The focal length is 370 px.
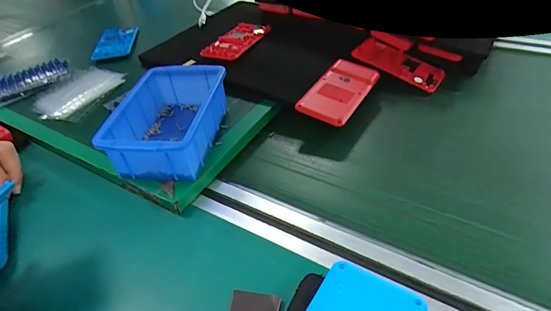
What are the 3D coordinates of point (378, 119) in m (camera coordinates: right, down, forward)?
(0.125, -0.044, 0.454)

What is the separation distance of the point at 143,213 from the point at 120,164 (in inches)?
2.14

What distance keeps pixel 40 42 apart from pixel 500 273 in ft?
3.126

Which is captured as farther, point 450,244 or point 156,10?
point 156,10

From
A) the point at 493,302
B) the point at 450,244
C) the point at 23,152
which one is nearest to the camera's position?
the point at 493,302

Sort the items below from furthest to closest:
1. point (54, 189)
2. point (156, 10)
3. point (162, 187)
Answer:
point (156, 10), point (54, 189), point (162, 187)

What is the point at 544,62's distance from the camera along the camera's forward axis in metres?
0.524

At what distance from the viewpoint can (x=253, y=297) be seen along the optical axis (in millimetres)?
291

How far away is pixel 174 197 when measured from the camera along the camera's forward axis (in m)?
0.362

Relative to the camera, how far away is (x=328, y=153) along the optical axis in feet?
1.384

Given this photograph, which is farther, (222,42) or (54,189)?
(222,42)

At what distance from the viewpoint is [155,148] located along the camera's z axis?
0.342 m

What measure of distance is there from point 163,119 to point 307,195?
20.5cm

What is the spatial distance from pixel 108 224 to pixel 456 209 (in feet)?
1.109

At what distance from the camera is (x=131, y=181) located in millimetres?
391

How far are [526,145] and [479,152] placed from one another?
0.161ft

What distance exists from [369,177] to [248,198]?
4.99 inches

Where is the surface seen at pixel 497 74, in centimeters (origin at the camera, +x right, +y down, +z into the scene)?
(30.2, -11.0, 50.8)

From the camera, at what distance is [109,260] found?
0.343m

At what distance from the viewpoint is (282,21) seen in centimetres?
61.7

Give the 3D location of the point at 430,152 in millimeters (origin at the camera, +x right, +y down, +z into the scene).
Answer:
(168, -3, 406)

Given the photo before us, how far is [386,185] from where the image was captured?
1.241 feet

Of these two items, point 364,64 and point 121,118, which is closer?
point 121,118
